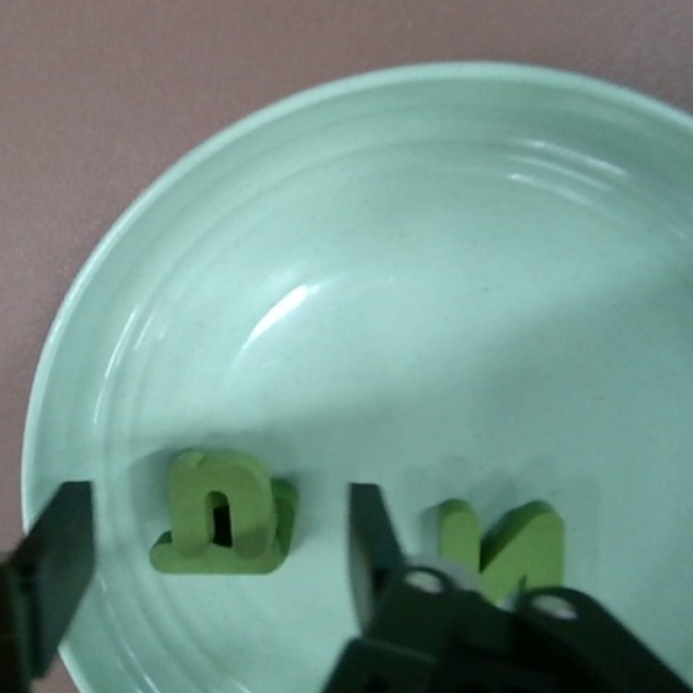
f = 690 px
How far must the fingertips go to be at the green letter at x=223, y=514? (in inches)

0.3 in

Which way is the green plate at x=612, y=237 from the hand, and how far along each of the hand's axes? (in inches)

right 3.7 in, up 2.8 in and forward 0.2 in

